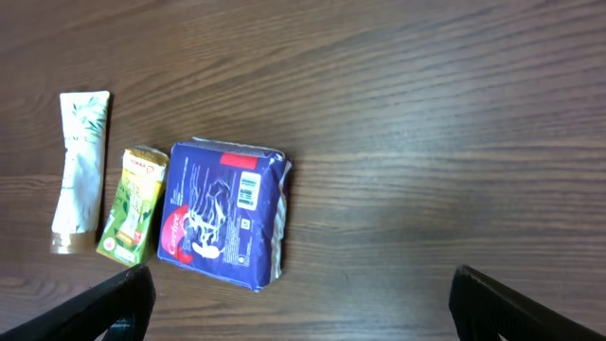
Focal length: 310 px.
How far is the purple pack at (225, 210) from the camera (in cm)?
29.8
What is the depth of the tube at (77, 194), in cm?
40.9
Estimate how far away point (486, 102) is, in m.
0.266
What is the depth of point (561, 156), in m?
0.248
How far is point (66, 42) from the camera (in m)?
0.447
